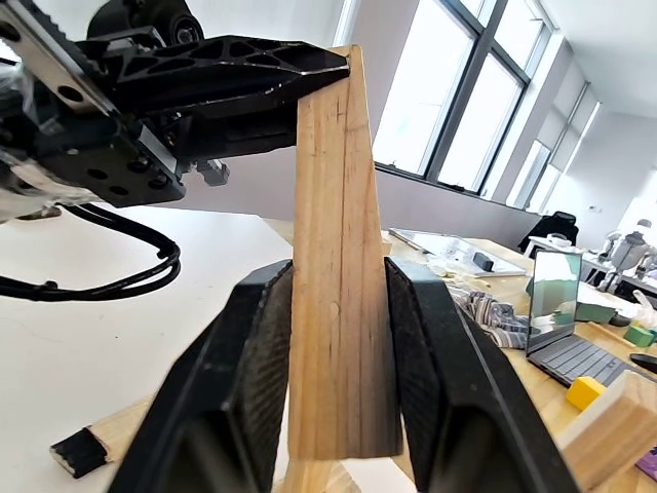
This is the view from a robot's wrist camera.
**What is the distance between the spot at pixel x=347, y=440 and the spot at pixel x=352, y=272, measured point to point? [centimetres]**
Roughly 4.5 cm.

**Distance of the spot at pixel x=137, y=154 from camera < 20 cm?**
Yes.

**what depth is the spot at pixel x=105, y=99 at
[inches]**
Roughly 4.0 in.

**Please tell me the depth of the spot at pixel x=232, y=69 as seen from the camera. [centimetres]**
Roughly 10.8 cm.

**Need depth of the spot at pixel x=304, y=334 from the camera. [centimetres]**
Roughly 8.9 cm.

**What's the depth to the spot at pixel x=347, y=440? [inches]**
Roughly 3.2 in.

